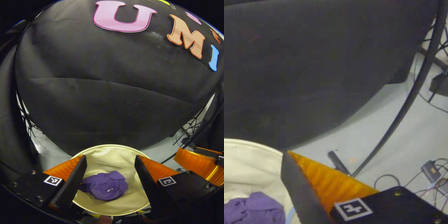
[INFO] depth reading for the surface at (384, 63): 30.7 in.
[INFO] the surface at (350, 19) → the pale floor at (397, 140) length: 37.9 in.
[INFO] the pale floor at (397, 140) depth from viewpoint: 51.7 in.
[INFO] depth order the surface at (402, 31) vs the surface at (296, 18) - farther: The surface at (402, 31).
